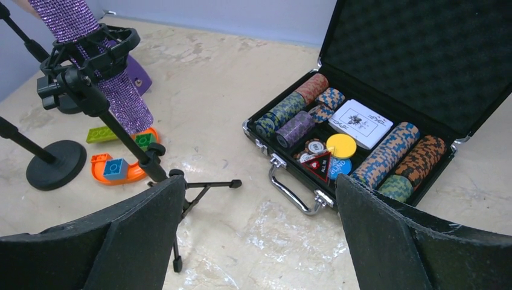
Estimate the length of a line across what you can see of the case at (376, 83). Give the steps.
Actual span ≈ 30.4 cm
Opposite edges: (324, 39), (456, 151)
Apparent span = √((456 − 324)² + (151 − 39)²) = 173 px
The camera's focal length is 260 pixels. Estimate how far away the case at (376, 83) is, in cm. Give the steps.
Distance = focal length × actual span ÷ apparent span = 260 × 30.4 ÷ 173 = 45.7 cm
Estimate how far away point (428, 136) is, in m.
0.423
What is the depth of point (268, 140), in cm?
45.4
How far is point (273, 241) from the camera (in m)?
0.399
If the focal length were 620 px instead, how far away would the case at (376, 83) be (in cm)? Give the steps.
Distance = focal length × actual span ÷ apparent span = 620 × 30.4 ÷ 173 = 108.9 cm
